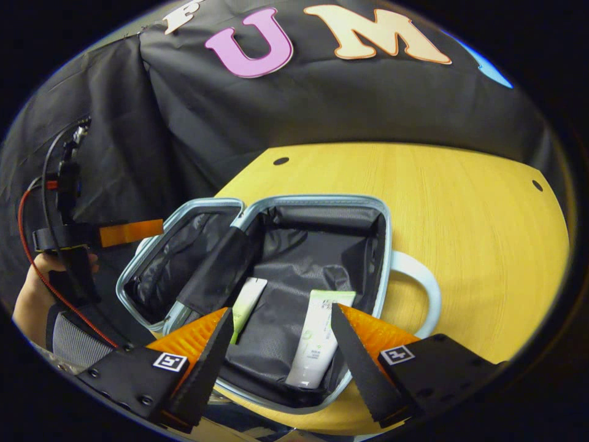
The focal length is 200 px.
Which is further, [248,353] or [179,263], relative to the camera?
[179,263]

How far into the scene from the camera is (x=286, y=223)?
1.176ft

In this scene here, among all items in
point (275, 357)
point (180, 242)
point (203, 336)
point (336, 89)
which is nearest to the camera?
point (203, 336)

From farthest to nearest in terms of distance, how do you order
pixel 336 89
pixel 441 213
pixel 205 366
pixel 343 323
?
pixel 336 89 → pixel 441 213 → pixel 343 323 → pixel 205 366

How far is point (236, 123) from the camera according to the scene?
0.61m

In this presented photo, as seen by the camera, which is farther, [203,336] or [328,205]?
[328,205]

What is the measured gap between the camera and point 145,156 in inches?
21.24

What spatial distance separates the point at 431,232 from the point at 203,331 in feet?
1.19

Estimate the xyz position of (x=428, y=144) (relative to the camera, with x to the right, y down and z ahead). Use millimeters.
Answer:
(448, -286, 493)

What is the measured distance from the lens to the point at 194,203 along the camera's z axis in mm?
415

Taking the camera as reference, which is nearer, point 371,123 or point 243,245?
point 243,245

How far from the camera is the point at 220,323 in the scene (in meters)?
0.10

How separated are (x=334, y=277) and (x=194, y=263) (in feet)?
0.84

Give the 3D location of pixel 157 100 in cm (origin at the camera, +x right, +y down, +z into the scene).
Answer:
(-53.8, -56.7, 50.8)

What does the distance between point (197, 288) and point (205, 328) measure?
163 mm

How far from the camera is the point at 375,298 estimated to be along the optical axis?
0.583 ft

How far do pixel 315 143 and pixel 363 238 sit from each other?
0.48m

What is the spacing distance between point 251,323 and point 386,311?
0.19 m

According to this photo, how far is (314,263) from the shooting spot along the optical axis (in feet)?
0.97

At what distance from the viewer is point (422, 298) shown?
0.22 meters

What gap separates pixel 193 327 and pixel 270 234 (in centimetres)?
27.8

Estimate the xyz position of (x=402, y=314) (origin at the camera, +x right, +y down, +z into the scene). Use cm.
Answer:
(15.1, 14.1, 21.2)

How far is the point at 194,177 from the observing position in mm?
709
